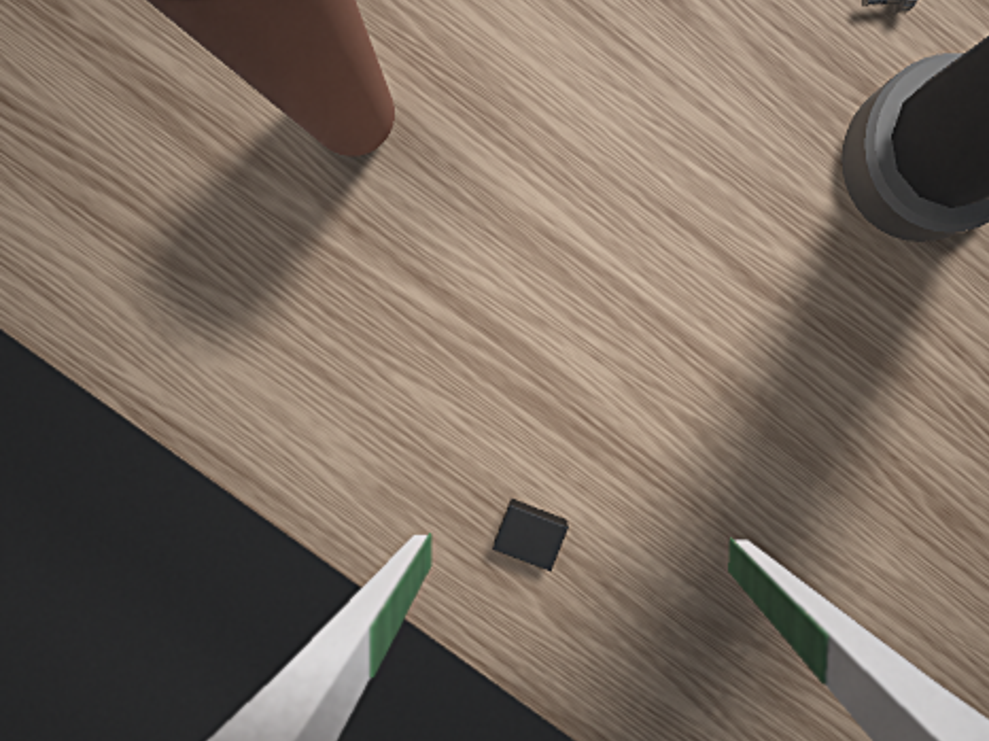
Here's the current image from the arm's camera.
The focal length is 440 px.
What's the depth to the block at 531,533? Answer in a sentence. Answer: It's roughly 23.0 centimetres from the lens.
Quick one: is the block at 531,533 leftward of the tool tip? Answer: Yes
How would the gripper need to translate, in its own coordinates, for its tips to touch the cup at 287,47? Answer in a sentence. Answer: That's 9.7 centimetres to the left, 15.5 centimetres up and 4.7 centimetres forward.
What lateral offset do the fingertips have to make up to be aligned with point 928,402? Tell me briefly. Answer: Something like 20.5 centimetres to the right.
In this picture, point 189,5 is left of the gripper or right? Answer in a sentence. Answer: For point 189,5, it's left.
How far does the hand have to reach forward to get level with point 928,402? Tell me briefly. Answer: 13.4 centimetres from the fingertips.
